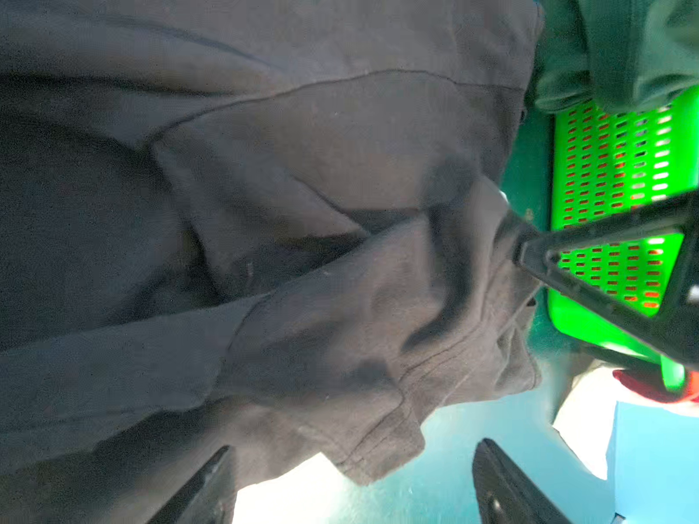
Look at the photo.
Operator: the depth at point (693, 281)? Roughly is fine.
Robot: ~10cm
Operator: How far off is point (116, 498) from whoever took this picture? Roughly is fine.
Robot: ~10cm
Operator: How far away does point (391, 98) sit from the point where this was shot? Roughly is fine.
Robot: ~16cm
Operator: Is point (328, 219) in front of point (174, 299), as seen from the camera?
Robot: no
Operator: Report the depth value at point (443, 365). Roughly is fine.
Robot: ~15cm
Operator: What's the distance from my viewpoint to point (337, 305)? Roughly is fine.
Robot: ~12cm
